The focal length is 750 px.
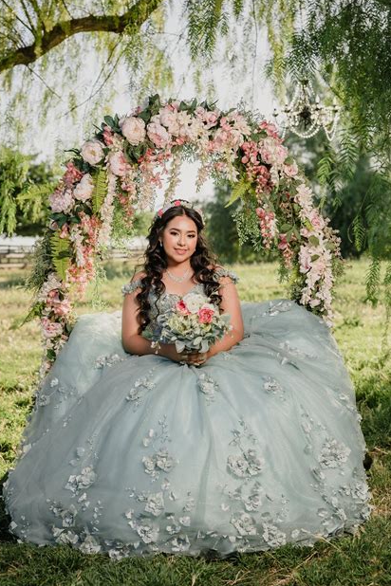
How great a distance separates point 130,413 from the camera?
4.16 meters

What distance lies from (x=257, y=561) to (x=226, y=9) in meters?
3.40

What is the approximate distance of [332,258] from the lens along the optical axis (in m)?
5.42

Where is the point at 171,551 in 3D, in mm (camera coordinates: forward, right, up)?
(3974, -127, -1362)

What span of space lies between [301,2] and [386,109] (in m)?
0.99

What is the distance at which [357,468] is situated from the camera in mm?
4492

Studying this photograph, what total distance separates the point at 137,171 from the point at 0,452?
2569 millimetres

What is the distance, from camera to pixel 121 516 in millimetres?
3971

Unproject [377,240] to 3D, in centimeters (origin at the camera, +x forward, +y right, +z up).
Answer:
(495, 120, 35)

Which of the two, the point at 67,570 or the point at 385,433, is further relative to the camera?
the point at 385,433

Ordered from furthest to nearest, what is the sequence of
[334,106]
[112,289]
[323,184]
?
1. [112,289]
2. [334,106]
3. [323,184]

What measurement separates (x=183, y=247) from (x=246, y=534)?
1872 millimetres

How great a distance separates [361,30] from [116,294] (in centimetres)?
1031

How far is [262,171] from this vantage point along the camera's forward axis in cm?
513

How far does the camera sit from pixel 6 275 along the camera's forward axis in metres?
24.2

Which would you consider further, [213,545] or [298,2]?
[298,2]

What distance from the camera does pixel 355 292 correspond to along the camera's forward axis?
536 inches

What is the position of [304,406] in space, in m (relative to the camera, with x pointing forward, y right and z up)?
(4.34, 0.63, -0.65)

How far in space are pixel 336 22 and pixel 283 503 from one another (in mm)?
2905

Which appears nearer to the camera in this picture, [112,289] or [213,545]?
[213,545]

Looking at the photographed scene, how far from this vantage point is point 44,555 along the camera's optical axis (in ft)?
13.2

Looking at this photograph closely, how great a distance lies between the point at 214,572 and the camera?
3832 millimetres

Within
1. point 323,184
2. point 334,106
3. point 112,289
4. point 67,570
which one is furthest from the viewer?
point 112,289
